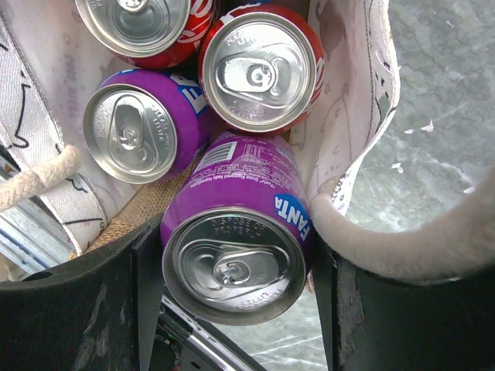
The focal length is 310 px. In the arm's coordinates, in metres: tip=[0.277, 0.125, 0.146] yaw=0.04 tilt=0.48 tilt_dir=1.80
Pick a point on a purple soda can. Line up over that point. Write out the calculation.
Purple soda can: at (237, 231)
Going straight down, the gripper lands at: (247, 217)
Error right in the image ≈ 0.001 m
Error up in the image ≈ 0.018 m (measured in the arm's xy plane; from this camera angle, the point appears below the landing spot)
Image right, in the arm's axes = (cos(yaw), sin(yaw)) = (cos(0.04), sin(0.04)) = (0.999, 0.040)
Image up, in the arm's axes = (-sin(yaw), cos(yaw)) = (-0.040, 0.999)
Move = error right * image right + error up * image up = 0.001 * (0.999, 0.040) + 0.018 * (-0.040, 0.999) = (0.000, 0.018) m
Target = tip + move = (0.277, 0.125) + (0.000, 0.018) = (0.277, 0.143) m
Length of the move = sqrt(0.000^2 + 0.018^2) = 0.018 m
Lined up to begin with (within 0.02 m)? 0.018 < 0.02, so yes
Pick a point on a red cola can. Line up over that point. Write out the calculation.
Red cola can: at (261, 65)
Going straight down, the gripper lands at: (247, 217)
Error right in the image ≈ 0.004 m
Error up in the image ≈ 0.069 m
Image right, in the arm's axes = (cos(yaw), sin(yaw)) = (cos(0.04), sin(0.04)) = (0.999, 0.040)
Image up, in the arm's axes = (-sin(yaw), cos(yaw)) = (-0.040, 0.999)
Move = error right * image right + error up * image up = 0.004 * (0.999, 0.040) + 0.069 * (-0.040, 0.999) = (0.001, 0.069) m
Target = tip + move = (0.277, 0.125) + (0.001, 0.069) = (0.278, 0.194) m
Length of the move = sqrt(0.001^2 + 0.069^2) = 0.069 m
Lined up to begin with (within 0.02 m)? 0.069 >= 0.02, so no
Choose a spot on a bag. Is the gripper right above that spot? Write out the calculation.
Bag: at (54, 63)
Going straight down, the gripper lands at: (247, 217)
Error right in the image ≈ -0.114 m
Error up in the image ≈ 0.068 m
Image right, in the arm's axes = (cos(yaw), sin(yaw)) = (cos(0.04), sin(0.04)) = (0.999, 0.040)
Image up, in the arm's axes = (-sin(yaw), cos(yaw)) = (-0.040, 0.999)
Move = error right * image right + error up * image up = -0.114 * (0.999, 0.040) + 0.068 * (-0.040, 0.999) = (-0.117, 0.063) m
Target = tip + move = (0.277, 0.125) + (-0.117, 0.063) = (0.160, 0.188) m
Length of the move = sqrt((-0.117)^2 + 0.063^2) = 0.133 m
Lined up (within 0.02 m)? 0.133 >= 0.02, so no
